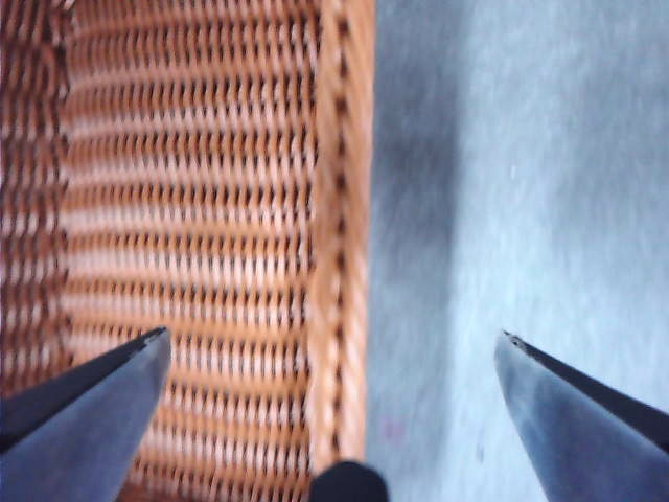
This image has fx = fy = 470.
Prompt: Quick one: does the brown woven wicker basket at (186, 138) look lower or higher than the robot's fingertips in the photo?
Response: higher

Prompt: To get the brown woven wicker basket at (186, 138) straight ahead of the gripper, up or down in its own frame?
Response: up

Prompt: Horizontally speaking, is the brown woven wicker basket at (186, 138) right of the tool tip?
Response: no

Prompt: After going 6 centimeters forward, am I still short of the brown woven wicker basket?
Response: yes

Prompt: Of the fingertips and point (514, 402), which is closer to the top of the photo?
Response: the fingertips

